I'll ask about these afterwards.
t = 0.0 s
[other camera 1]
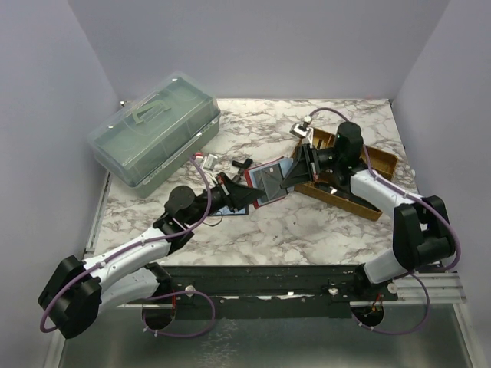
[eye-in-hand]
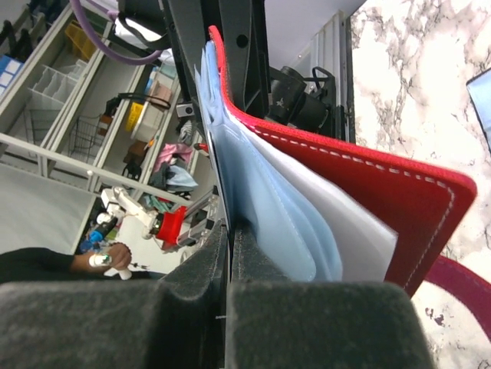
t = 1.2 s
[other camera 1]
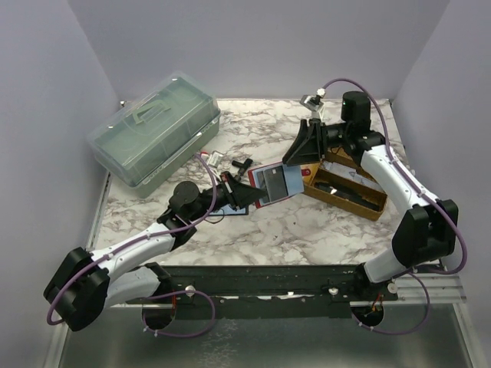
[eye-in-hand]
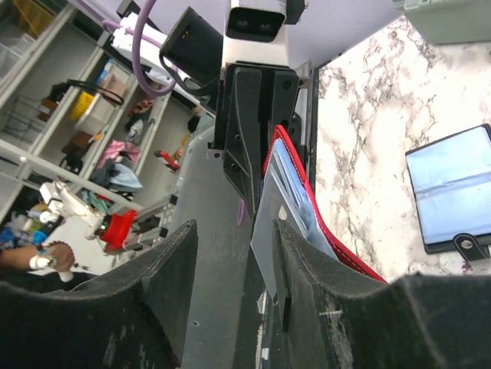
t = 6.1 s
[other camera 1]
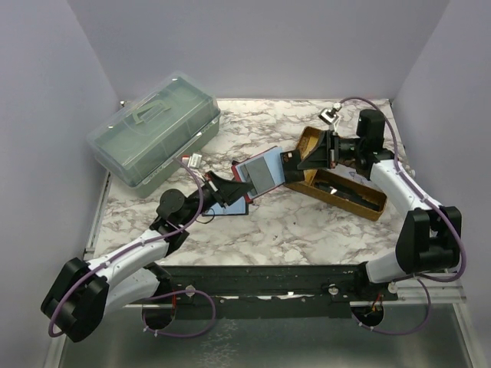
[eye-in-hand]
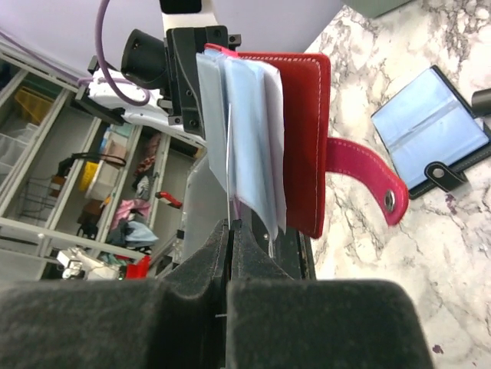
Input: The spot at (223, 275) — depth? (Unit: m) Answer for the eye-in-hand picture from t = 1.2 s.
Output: About 0.64 metres from the camera.
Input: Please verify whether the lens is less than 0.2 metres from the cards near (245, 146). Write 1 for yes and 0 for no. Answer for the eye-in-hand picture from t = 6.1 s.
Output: 1
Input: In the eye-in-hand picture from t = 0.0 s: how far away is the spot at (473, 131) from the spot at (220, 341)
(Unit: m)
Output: Roughly 0.36 metres in a straight line.
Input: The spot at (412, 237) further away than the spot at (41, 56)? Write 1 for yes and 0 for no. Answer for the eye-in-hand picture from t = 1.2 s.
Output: 0
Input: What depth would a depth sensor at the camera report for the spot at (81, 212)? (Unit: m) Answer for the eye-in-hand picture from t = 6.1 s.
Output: The camera is 2.33 metres from the spot at (81, 212).
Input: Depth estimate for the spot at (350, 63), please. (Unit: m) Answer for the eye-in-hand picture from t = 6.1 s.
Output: Somewhere near 0.55 metres.
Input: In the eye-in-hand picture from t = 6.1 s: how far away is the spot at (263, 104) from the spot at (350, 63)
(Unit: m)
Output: My estimate is 0.49 metres.
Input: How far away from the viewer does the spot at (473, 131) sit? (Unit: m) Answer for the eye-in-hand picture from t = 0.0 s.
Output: The spot at (473, 131) sits about 0.32 metres away.
